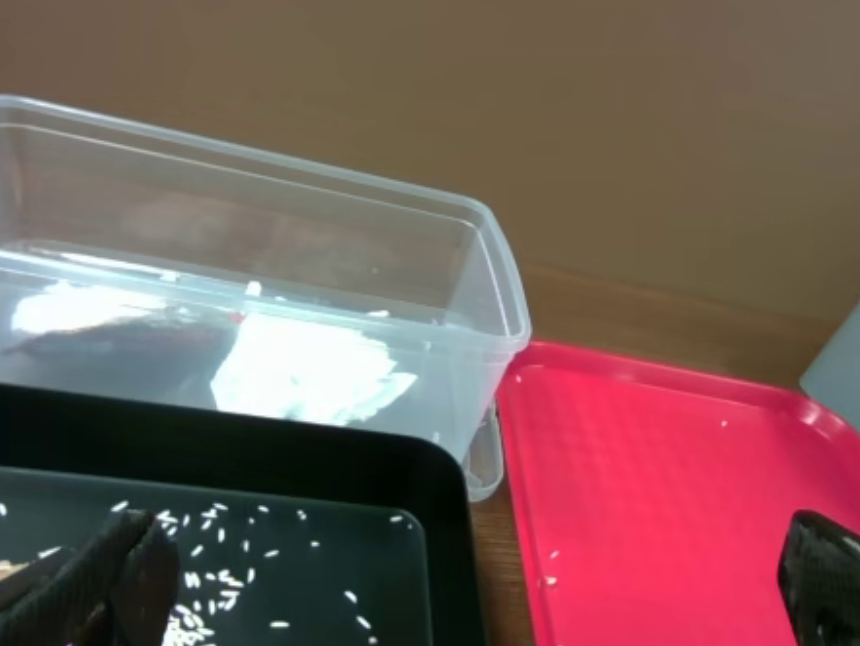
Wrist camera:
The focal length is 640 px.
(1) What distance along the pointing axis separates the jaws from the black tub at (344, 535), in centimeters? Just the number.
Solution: 15
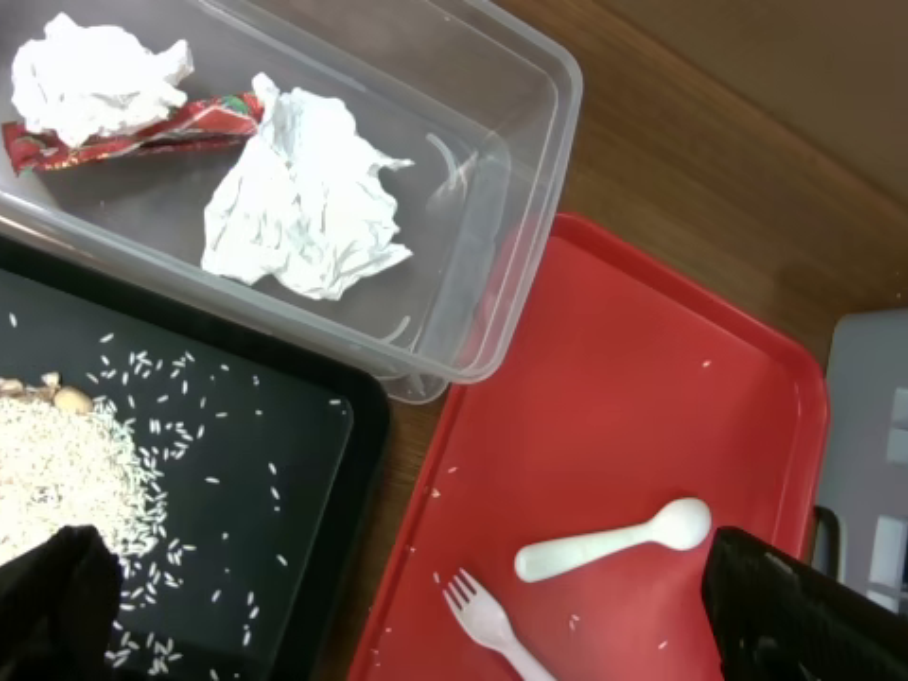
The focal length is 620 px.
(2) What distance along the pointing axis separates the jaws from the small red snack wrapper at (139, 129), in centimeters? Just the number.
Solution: 25
